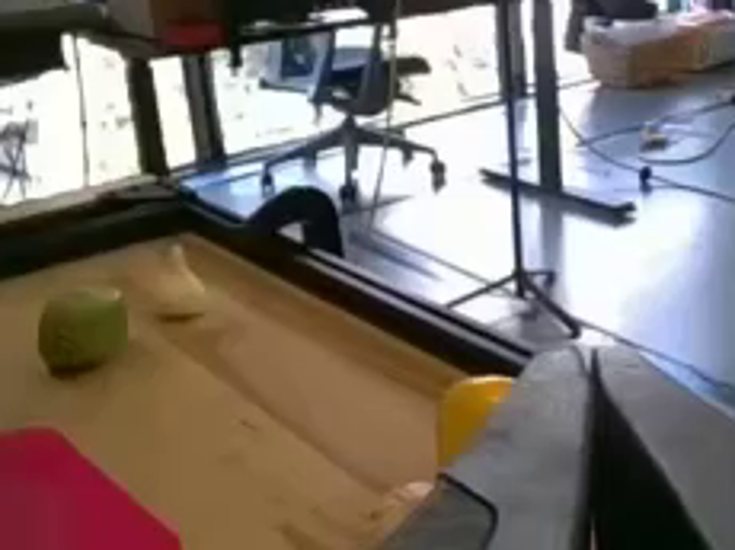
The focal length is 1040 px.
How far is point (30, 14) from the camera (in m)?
1.05
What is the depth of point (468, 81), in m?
4.02
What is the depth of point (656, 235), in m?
3.20
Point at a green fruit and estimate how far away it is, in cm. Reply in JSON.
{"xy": [84, 324], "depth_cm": 56.4}
